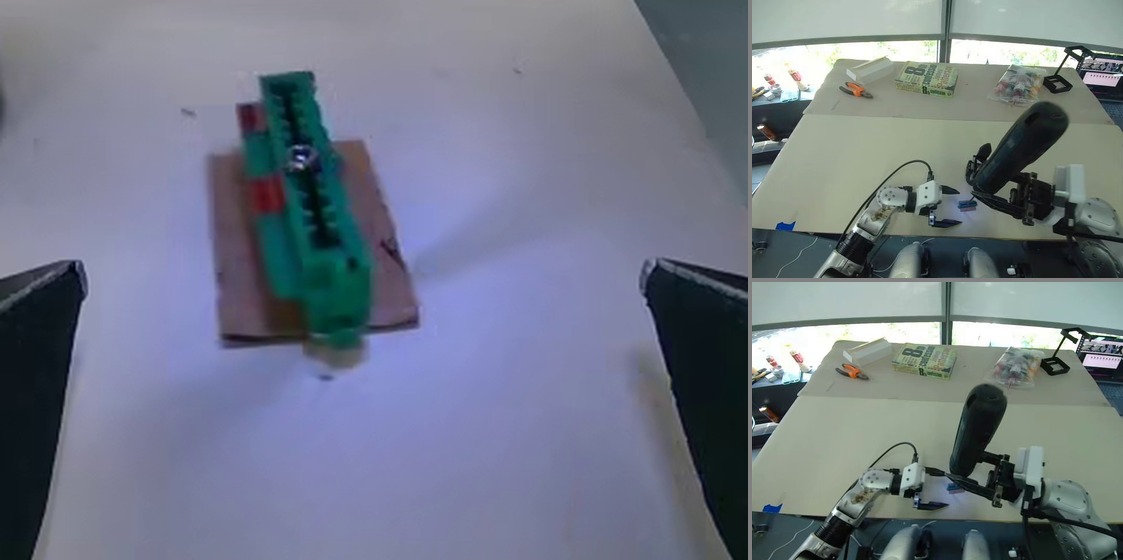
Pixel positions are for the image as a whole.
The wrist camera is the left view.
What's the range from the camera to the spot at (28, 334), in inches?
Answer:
roughly 3.2 in
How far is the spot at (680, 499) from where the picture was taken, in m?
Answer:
roughly 0.106 m
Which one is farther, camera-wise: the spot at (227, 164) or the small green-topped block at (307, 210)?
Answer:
the spot at (227, 164)
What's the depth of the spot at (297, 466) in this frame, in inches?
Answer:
roughly 4.2 in
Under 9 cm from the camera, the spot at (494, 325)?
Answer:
no
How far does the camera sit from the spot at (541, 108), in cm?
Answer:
roughly 16.0 cm
